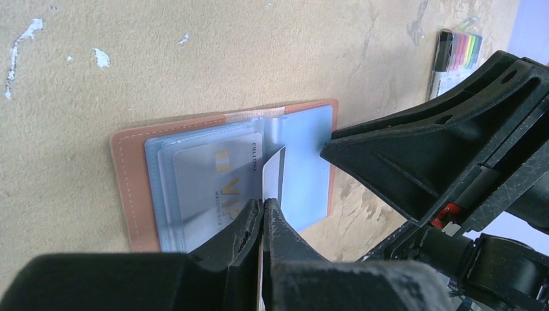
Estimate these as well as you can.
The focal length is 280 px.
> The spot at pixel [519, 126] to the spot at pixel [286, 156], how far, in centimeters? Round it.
Estimated: 12 centimeters.
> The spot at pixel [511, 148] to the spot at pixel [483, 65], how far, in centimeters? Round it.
Estimated: 6 centimeters.
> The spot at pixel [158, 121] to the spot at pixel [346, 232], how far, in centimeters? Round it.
Estimated: 22 centimeters.
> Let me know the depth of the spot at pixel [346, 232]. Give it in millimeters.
Approximately 289 millimeters.
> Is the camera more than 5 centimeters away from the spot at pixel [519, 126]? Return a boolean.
True
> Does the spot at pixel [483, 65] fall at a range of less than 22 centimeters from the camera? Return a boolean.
True
